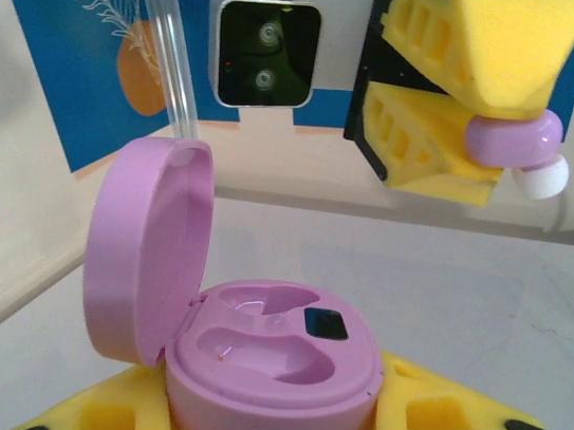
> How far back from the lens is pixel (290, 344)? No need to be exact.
roughly 8 cm
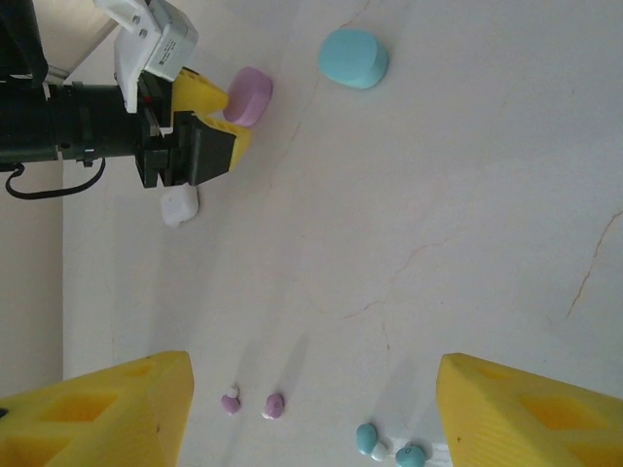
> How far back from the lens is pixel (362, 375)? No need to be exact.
roughly 31 cm
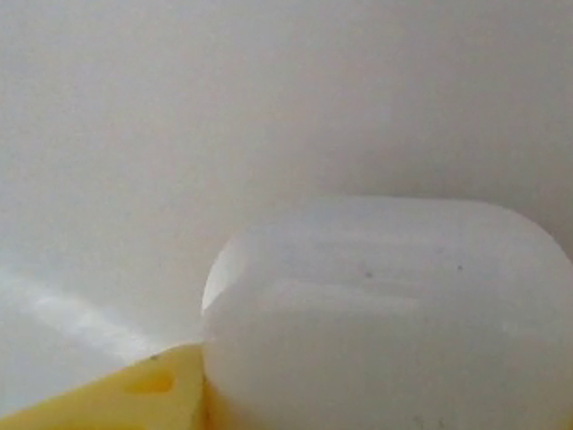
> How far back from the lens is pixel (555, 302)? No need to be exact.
roughly 7 cm
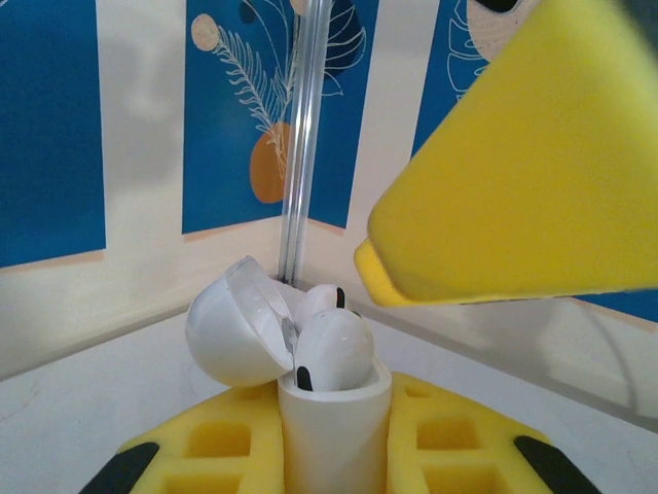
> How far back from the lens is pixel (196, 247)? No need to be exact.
roughly 69 cm
